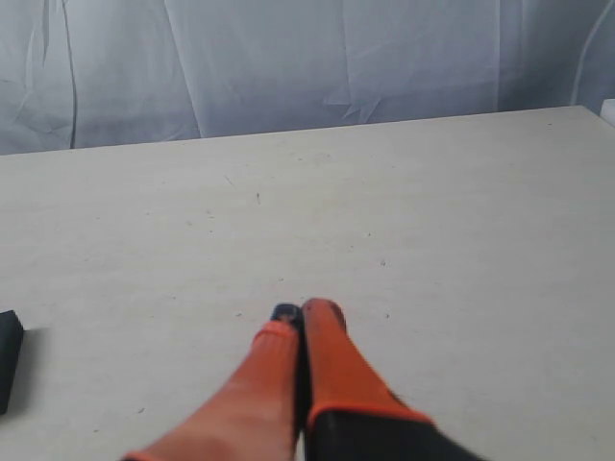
**Give the depth of pixel (492, 65) relative to the camera. Use cm.**
69.7 centimetres.

**Need the closer of pixel (289, 394) and pixel (442, 41) to the camera.**
Pixel (289, 394).

**If I'm looking through this camera, how far away is pixel (256, 188)? Use cm.**
54.7 centimetres.

